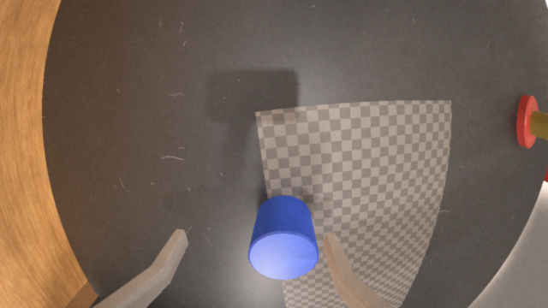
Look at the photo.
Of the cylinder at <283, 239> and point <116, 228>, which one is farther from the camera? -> Point <116, 228> is more distant.
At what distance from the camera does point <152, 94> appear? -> 0.160 m from the camera.
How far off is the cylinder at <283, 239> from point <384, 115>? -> My estimate is 0.133 m.
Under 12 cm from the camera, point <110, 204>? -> nope
